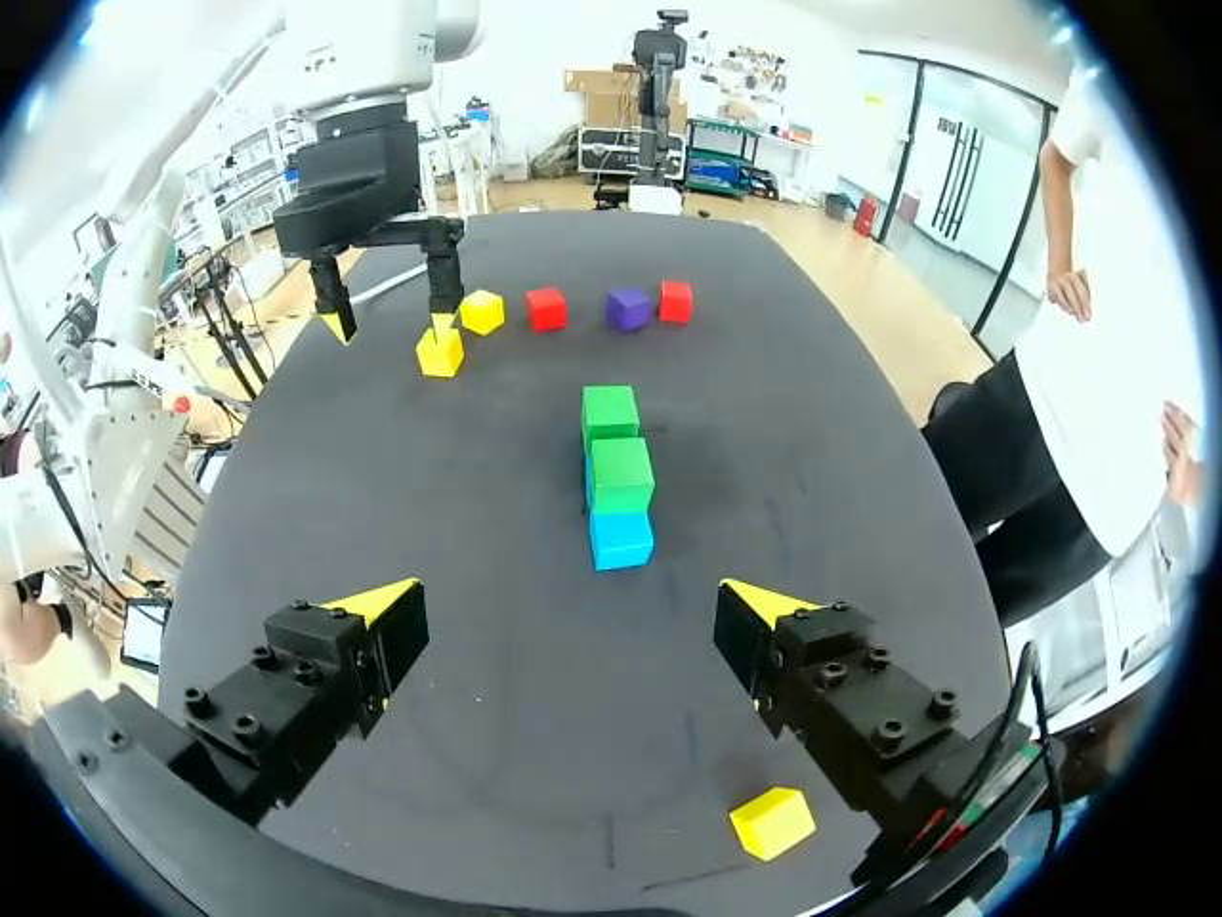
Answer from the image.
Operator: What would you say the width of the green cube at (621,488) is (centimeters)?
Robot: 3.0
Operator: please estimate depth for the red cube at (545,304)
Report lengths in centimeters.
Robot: 35.7
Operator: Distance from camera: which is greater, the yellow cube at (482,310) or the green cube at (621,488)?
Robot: yellow cube
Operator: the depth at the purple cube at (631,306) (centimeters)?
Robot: 35.6
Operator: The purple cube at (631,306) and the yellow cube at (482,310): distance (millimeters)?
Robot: 138
